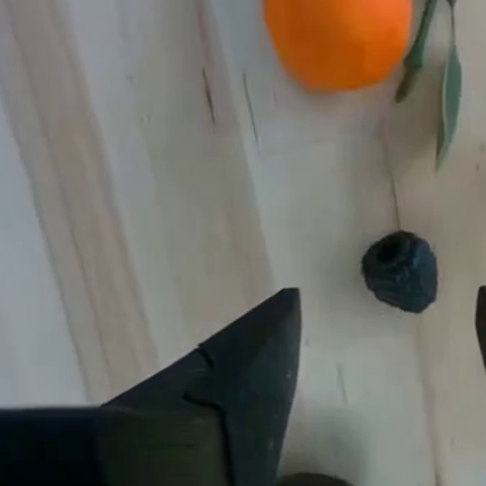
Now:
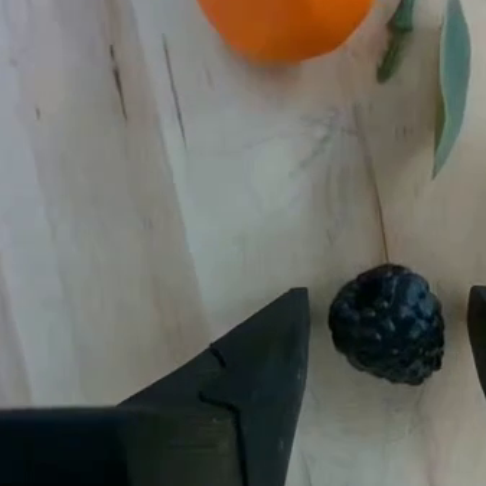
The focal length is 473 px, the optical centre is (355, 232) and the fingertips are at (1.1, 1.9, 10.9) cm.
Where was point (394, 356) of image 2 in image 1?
[405, 293]
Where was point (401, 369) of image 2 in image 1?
[409, 301]
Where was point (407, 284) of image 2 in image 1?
[416, 245]
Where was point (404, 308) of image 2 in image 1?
[414, 262]
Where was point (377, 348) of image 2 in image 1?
[393, 287]
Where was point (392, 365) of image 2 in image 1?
[403, 298]
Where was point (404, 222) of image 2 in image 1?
[412, 201]
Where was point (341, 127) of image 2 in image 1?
[369, 134]
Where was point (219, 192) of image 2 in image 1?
[283, 180]
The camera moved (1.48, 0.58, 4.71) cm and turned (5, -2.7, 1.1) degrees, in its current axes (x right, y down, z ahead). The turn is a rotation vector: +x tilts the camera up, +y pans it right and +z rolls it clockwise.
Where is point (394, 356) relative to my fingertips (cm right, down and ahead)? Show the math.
In image 1: (405, 293)
Lens distortion: small
Without the rotation = (405, 293) rotated by (-5, 2.7, -1.1) degrees = (430, 335)
Parallax in x = 430 - 394 = 36 px
Pixels from centre = 430 - 355 = 75 px
Depth = (focal length * move right - pixels from centre * move ahead) / parallax = (473 * 1.48 - 75 * 4.71) / 36 = (700.04 - 353.25) / 36 = 346.79 / 36 = 9.6 cm
Right of the camera = (x - centre x) * depth / focal length = (394 - 355) * 9.6 / 473 = 0.8 cm
Down from the camera = (y - centre y) * depth / focal length = (356 - 232) * 9.6 / 473 = 2.5 cm
From the fingertips = (right, down, depth) - fingertips = (0.8, 2.5, 9.6) - (1.1, 1.9, 10.9) = (-0.3, 0.6, -1.3) cm
Between the fingers? yes
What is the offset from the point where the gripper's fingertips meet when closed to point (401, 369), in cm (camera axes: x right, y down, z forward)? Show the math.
In image 1: (409, 301)
Lens distortion: small
Without the rotation = (409, 301) rotated by (-5, 2.7, -1.1) degrees = (435, 343)
Parallax in x = 435 - 401 = 34 px
Pixels from centre = 435 - 355 = 80 px
Depth = (focal length * move right - pixels from centre * move ahead) / parallax = (473 * 1.48 - 80 * 4.71) / 34 = (700.04 - 376.8) / 34 = 323.24 / 34 = 9.5 cm
Right of the camera = (x - centre x) * depth / focal length = (401 - 355) * 9.5 / 473 = 0.9 cm
Down from the camera = (y - centre y) * depth / focal length = (369 - 232) * 9.5 / 473 = 2.8 cm
From the fingertips = (right, down, depth) - fingertips = (0.9, 2.8, 9.5) - (1.1, 1.9, 10.9) = (-0.2, 0.9, -1.4) cm
Between the fingers? yes
